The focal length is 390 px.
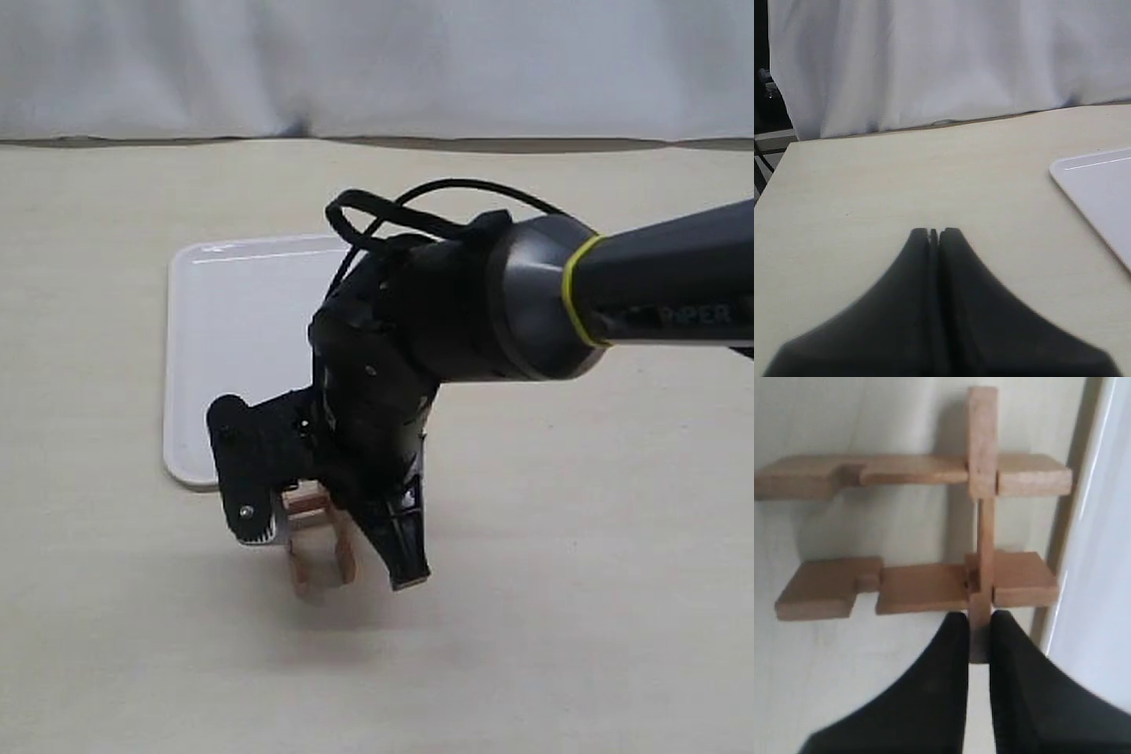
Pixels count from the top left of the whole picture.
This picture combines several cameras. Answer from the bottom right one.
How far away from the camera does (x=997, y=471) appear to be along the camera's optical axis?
0.318 ft

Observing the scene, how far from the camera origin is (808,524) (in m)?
0.122

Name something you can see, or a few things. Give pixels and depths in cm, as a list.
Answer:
- tray (1114, 612): 15.3 cm
- wooden lattice puzzle (917, 587): 11.9 cm

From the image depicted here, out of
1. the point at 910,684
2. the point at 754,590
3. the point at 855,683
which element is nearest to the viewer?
the point at 910,684

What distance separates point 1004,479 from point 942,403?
36 millimetres

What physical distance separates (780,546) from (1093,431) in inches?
4.12

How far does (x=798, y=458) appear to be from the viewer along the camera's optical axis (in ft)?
0.360

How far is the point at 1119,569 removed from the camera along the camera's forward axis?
0.145 meters

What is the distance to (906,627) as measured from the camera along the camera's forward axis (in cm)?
14.2

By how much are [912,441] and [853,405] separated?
0.063 ft

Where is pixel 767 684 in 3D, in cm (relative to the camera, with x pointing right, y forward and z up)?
(-6.1, 14.2, -4.1)

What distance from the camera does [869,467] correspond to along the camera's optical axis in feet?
0.329

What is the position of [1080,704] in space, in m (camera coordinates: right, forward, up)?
(0.023, 0.066, -0.024)

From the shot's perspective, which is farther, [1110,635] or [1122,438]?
[1110,635]

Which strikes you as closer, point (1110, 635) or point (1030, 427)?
point (1030, 427)

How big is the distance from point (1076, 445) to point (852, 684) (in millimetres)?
116

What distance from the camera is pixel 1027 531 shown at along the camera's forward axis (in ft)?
0.442

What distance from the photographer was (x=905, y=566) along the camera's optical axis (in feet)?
0.432
